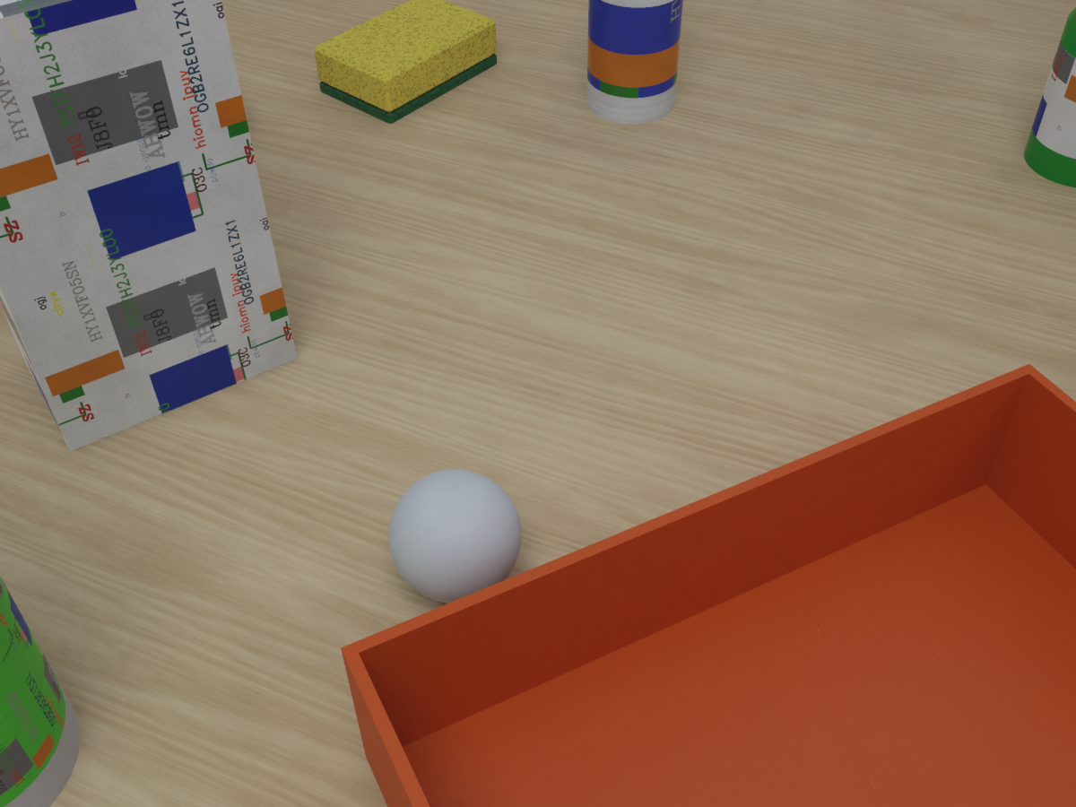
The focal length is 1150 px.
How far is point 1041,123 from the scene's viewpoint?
0.55 meters

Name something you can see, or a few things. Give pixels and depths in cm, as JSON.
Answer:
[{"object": "sponge", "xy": [406, 57], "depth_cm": 59.5}]

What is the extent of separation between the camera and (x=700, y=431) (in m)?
0.44

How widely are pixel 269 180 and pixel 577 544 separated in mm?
271

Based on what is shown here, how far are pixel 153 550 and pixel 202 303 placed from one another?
0.304 feet

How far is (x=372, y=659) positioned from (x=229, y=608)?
95 millimetres

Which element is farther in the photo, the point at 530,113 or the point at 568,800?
the point at 530,113

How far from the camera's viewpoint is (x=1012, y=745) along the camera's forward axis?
338 millimetres

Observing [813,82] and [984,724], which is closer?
[984,724]

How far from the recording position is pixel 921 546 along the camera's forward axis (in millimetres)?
392

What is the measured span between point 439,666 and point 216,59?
0.679 ft

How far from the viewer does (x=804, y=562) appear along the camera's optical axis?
15.15 inches

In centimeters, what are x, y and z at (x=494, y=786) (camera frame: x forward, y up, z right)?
(33.0, -11.0, -1.3)

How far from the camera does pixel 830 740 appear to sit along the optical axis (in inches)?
13.38

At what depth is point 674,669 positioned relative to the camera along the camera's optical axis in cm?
35.8

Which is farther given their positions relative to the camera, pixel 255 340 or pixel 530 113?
pixel 530 113

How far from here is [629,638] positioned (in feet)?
1.19

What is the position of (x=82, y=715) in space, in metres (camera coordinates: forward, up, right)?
(0.352, -0.096, -0.140)
